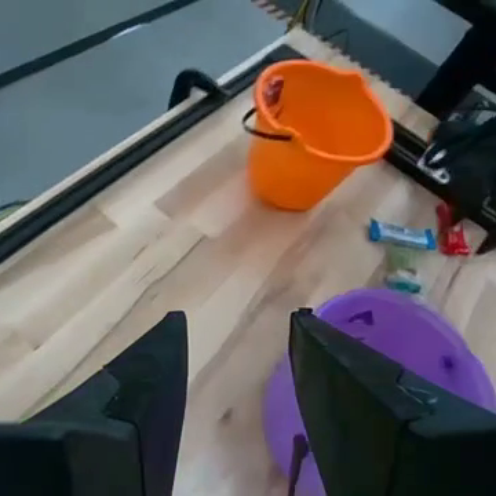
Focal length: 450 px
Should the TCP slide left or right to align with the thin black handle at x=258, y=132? right
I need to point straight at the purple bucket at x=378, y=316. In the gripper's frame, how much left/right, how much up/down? right by 15.6 centimeters, down by 14.3 centimeters
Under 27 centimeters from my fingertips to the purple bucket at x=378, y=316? no
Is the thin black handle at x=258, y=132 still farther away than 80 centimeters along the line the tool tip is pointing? no
